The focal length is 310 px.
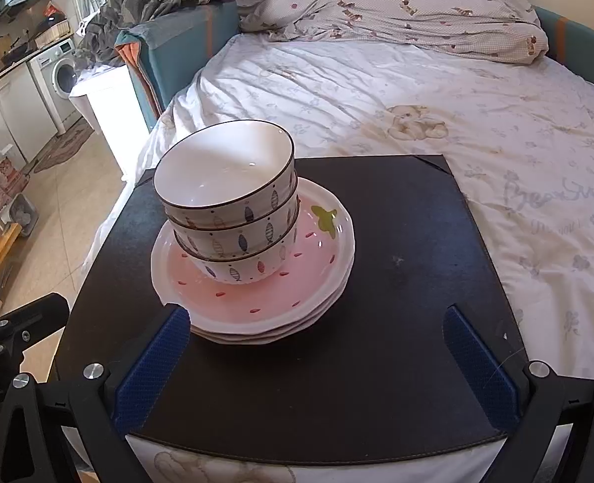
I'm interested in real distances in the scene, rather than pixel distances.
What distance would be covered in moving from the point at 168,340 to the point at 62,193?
1828mm

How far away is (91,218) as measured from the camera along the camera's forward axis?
115.4 cm

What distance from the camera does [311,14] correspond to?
3.228 ft

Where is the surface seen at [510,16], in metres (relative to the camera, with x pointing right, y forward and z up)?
(0.747, 0.658, 0.784)

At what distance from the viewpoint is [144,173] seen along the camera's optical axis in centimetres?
46.3

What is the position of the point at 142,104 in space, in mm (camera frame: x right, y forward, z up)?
(-368, 600, 310)

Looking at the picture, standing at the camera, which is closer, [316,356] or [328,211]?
[316,356]

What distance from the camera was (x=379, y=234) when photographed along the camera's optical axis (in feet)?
1.084

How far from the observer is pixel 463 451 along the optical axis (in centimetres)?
16.9

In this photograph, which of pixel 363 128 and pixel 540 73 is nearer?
pixel 363 128

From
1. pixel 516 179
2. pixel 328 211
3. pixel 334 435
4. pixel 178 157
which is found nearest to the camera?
pixel 334 435

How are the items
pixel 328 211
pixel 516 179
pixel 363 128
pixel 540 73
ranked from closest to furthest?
pixel 328 211 → pixel 516 179 → pixel 363 128 → pixel 540 73

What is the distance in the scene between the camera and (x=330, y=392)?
0.738ft

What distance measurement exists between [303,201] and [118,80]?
82.2 centimetres

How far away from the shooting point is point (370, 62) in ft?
2.311

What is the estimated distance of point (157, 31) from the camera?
0.514 metres

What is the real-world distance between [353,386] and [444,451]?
0.094m

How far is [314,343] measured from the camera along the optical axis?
25.7 cm

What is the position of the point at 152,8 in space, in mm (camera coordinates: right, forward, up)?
(-437, 622, 657)

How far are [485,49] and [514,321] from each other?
3.048 feet

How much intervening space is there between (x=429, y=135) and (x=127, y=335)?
19.98 inches

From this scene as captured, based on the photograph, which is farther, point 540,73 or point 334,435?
point 540,73

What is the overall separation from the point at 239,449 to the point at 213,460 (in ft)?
0.078
